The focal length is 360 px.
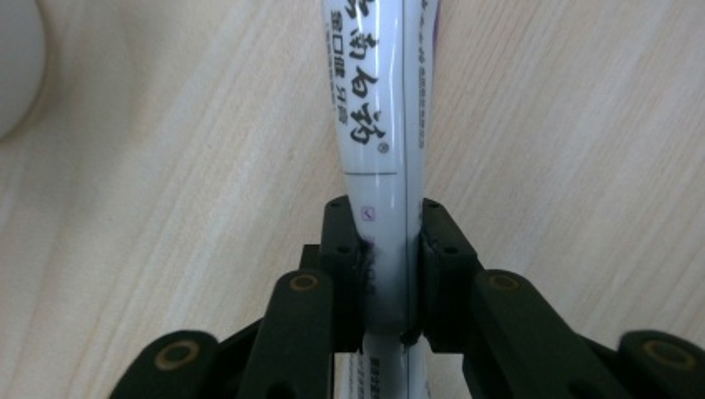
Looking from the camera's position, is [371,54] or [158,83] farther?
[158,83]

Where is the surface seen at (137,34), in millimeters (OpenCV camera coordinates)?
(-65, -50, 109)

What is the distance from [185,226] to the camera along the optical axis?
0.374 feet

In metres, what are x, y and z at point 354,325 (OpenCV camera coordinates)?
(0.001, 0.026, 0.075)

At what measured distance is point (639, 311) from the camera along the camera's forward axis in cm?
11.8

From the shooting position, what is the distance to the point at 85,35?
109mm

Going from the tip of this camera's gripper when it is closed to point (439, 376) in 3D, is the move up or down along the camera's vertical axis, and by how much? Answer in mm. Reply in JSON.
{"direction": "down", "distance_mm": 48}

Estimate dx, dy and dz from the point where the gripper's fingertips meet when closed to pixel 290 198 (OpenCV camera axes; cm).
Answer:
(-3.0, -0.7, 0.1)

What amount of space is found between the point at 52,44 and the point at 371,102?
0.357 ft

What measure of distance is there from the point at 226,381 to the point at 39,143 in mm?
104

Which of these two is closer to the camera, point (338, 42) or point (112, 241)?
point (338, 42)

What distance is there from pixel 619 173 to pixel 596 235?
0.82 inches

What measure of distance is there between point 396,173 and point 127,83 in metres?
0.09

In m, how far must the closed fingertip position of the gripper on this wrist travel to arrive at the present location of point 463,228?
0.03

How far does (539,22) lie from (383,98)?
0.08 m

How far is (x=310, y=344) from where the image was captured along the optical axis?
0.177ft

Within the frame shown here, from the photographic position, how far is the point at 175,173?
0.11m

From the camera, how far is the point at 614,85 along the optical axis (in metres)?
0.11

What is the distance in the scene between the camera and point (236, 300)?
11.6 centimetres

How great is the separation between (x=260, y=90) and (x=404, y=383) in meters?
0.09

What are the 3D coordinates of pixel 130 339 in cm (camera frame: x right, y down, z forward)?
(-7.2, 4.6, 11.7)

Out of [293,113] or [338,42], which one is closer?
[338,42]

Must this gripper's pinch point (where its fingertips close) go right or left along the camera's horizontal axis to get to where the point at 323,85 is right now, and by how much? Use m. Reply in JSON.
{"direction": "left", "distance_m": 0.019}

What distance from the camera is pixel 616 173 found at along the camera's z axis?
11.4 centimetres

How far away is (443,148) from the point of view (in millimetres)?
113
